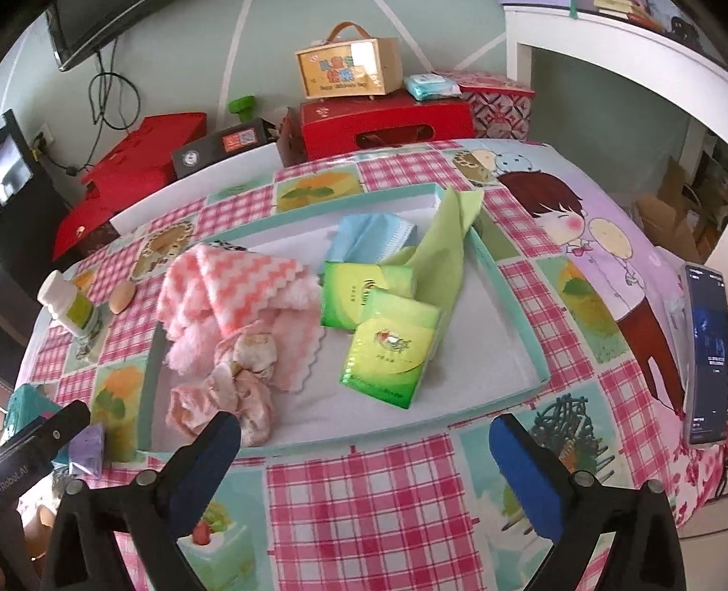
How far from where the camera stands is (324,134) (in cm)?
49.2

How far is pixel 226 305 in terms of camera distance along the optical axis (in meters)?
0.20

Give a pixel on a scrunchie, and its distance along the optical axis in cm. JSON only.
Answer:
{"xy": [240, 378], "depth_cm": 17.8}

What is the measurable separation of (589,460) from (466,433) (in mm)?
93

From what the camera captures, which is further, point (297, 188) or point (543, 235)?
point (297, 188)

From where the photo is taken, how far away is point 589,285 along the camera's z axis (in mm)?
216

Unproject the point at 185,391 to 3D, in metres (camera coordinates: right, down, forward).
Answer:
(-0.118, 0.060, 0.165)

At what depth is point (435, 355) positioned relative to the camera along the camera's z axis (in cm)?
20.3

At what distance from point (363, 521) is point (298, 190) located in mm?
378

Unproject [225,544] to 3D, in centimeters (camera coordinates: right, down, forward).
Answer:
(-9.5, 16.4, 13.2)

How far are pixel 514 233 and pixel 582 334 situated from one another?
0.13m

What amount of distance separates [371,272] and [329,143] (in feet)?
1.32

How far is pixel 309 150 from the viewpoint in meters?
0.50

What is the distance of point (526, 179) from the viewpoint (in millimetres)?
334

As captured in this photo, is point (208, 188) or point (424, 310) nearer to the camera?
point (424, 310)

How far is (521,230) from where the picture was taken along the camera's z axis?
0.28 meters

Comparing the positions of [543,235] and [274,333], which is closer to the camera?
[274,333]

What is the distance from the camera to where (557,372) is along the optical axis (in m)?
0.18
